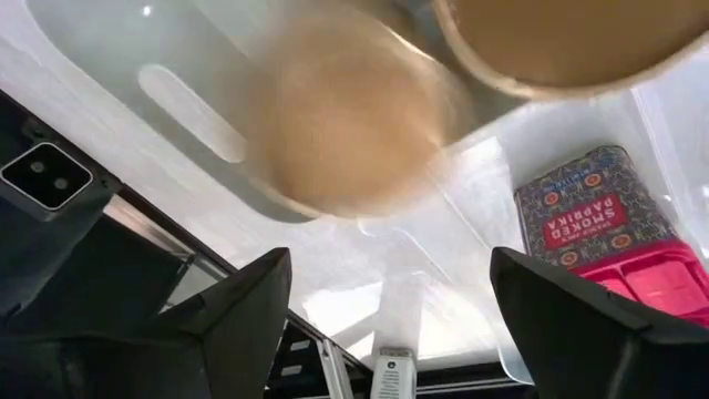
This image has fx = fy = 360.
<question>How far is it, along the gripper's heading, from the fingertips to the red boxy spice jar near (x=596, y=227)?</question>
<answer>around 6 cm</answer>
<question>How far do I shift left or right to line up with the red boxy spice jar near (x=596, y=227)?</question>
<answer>10 cm to the right</answer>
